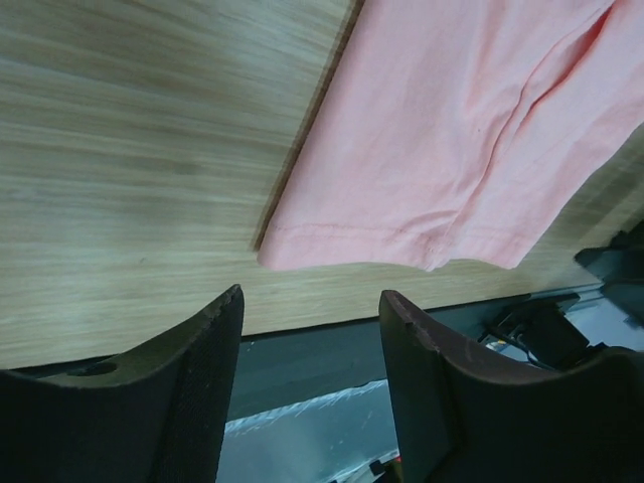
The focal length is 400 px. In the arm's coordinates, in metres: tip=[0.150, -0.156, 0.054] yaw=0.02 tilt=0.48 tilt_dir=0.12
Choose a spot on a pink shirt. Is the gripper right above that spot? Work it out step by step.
Pink shirt: at (470, 113)
Going straight down, the gripper lands at: (273, 226)
Error right in the image ≈ 0.097 m
Error up in the image ≈ 0.032 m
Image right, in the arm's axes = (cos(yaw), sin(yaw)) = (cos(0.02), sin(0.02)) = (1.000, 0.020)
Image up, in the arm's axes = (-sin(yaw), cos(yaw)) = (-0.020, 1.000)
Move = error right * image right + error up * image up = 0.097 * (1.000, 0.020) + 0.032 * (-0.020, 1.000) = (0.096, 0.034) m
New position = tip + move = (0.150, -0.156) + (0.096, 0.034) = (0.246, -0.122) m
Distance to move = sqrt(0.096^2 + 0.034^2) = 0.102 m
Lined up (within 0.02 m)? 0.102 >= 0.02, so no
